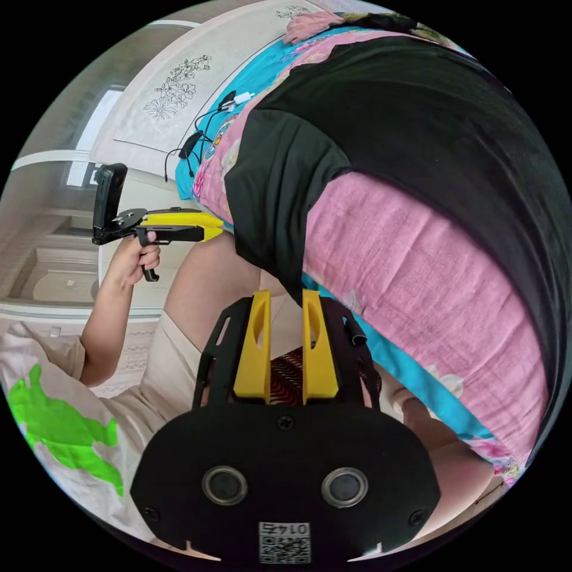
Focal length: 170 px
i need the depth for pixel (192, 305)
A) 24 cm B) 12 cm
=> A
Checking: how far is pixel (259, 235) from pixel (142, 232)?
A) 37 cm B) 19 cm
=> B
Give the depth of pixel (259, 235) relative to the camera.
A) 49 cm B) 24 cm
=> B
Can you see whether pixel (310, 144) or pixel (261, 143) is farther from the camera?
A) pixel (310, 144) B) pixel (261, 143)
=> B
How far does the camera sit from pixel (205, 267)?
A) 27 cm B) 19 cm
=> A
Distance of pixel (304, 208) from the lens?
A) 10 cm B) 16 cm
=> B
Distance of pixel (142, 232) from the lens?
A) 10 cm B) 19 cm
=> B
So how far is pixel (192, 305) from pixel (304, 208)?
A) 47 cm B) 22 cm C) 10 cm
=> B
